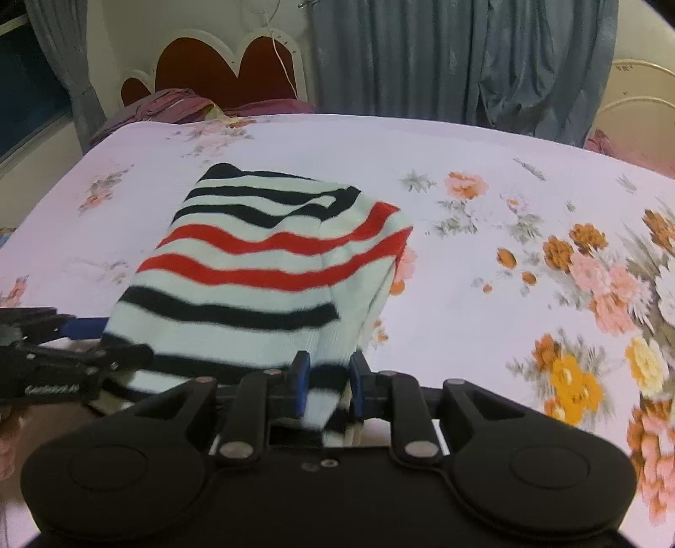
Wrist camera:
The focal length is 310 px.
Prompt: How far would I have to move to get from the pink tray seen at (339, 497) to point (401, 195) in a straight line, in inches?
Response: Can't see any pink tray.

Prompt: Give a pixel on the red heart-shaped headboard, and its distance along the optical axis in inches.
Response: (220, 72), 53.7 inches

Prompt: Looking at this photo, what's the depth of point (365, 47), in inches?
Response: 44.3

